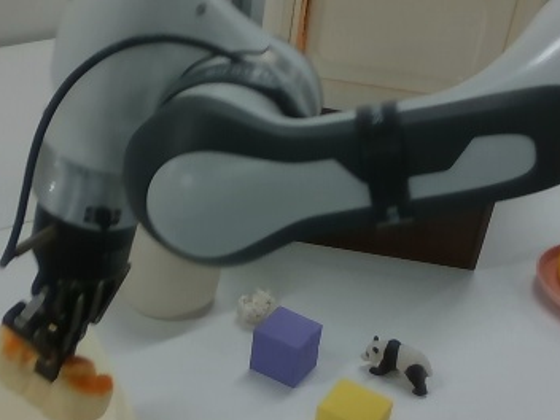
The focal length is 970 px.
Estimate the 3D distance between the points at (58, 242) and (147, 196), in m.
0.17
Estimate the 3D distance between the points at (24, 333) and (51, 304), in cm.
2.9
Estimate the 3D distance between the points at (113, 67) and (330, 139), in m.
0.15
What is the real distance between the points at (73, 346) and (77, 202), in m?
0.18
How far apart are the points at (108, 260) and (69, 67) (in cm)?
15.3
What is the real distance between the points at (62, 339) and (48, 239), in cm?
10.6
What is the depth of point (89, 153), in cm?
62.8
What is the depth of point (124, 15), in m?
0.57
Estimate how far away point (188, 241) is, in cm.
54.0
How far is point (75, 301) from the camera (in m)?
0.73
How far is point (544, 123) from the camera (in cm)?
49.6
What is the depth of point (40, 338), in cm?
72.4
